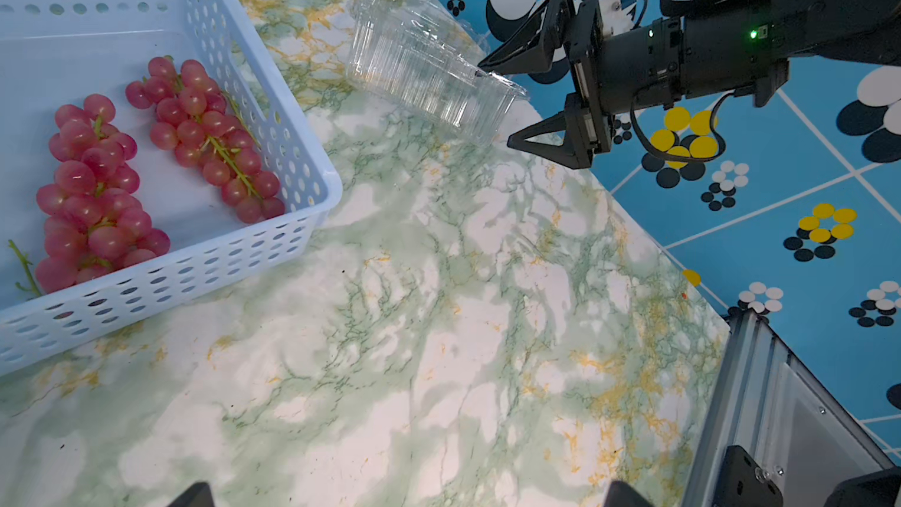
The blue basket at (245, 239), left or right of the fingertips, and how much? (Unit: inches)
3.5 inches left.

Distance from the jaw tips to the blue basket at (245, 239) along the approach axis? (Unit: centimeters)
15.3 centimeters.

